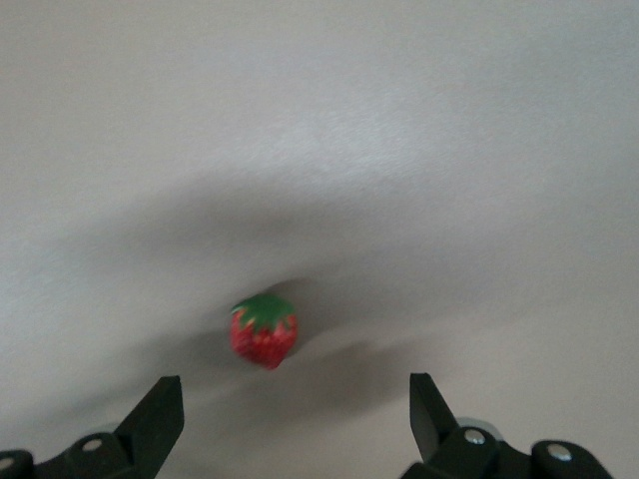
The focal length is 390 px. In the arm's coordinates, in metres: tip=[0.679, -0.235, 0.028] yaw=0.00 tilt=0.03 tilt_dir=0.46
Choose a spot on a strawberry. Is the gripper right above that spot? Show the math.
Strawberry: pixel (265, 330)
Spot straight below the gripper: (298, 352)
Gap right in the picture ≈ -0.014 m
Gap up in the picture ≈ 0.019 m
Picture right, in the arm's axes = (cos(yaw), sin(yaw)) = (cos(0.00), sin(0.00)) = (1.000, 0.000)
Picture up, in the arm's axes = (-sin(yaw), cos(yaw)) = (0.000, 1.000)
Move = gap right × picture right + gap up × picture up = -0.014 × (1.000, 0.000) + 0.019 × (0.000, 1.000) = (-0.014, 0.019) m
New position = tip + move = (0.679, -0.235) + (-0.014, 0.019) = (0.665, -0.216) m
Distance to move = √((-0.014)² + 0.019²) = 0.024 m
Lined up (within 0.02 m)? 0.024 ≥ 0.02, so no
